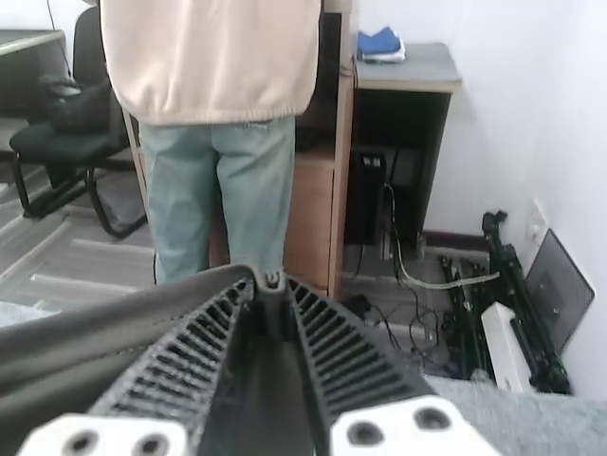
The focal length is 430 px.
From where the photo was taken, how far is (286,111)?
840 millimetres

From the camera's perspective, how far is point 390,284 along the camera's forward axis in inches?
64.16

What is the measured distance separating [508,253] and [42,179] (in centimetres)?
202.8

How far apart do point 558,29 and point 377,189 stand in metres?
0.753

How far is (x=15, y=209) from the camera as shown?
1878mm

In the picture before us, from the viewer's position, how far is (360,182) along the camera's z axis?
165.0 cm

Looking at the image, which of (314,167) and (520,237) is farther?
(520,237)

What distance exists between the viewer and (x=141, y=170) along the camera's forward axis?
3.647 feet

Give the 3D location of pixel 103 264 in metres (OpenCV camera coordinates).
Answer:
(-0.723, 0.152, 1.605)

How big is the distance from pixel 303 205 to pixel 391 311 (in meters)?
0.646

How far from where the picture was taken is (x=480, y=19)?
1398mm

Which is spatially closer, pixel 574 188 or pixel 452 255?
pixel 574 188

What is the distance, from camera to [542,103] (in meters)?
1.433

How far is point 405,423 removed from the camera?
0.246ft

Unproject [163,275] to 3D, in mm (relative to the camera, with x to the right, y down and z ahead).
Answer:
(-323, 125, 1033)

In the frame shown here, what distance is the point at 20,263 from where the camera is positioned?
159.5 cm

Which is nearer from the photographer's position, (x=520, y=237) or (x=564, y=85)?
(x=564, y=85)

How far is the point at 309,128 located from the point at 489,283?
0.901 m

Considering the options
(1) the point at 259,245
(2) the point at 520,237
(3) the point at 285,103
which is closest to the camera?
(3) the point at 285,103

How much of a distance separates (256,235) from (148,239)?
3.045ft

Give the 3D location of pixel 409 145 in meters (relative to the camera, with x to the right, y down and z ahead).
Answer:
(0.412, -0.289, 1.611)

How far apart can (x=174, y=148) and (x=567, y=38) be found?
4.034 ft

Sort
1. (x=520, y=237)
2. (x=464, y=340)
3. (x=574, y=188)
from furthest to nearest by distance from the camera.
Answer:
(x=520, y=237) → (x=464, y=340) → (x=574, y=188)
